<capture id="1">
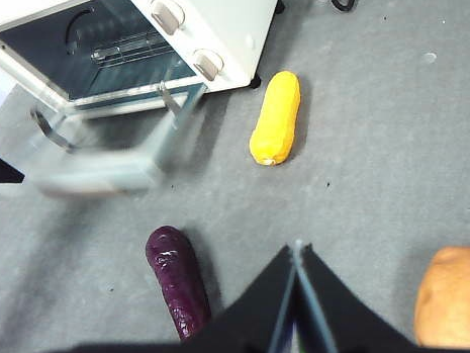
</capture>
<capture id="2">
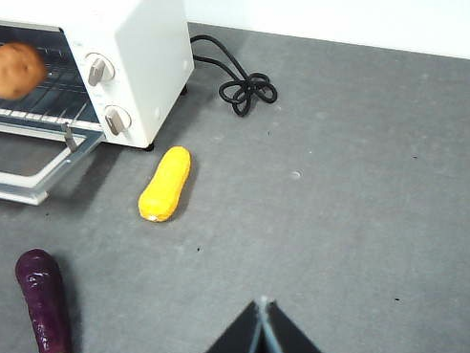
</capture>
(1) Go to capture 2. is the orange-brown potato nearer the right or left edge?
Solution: Left.
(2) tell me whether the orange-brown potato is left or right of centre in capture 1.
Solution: Right.
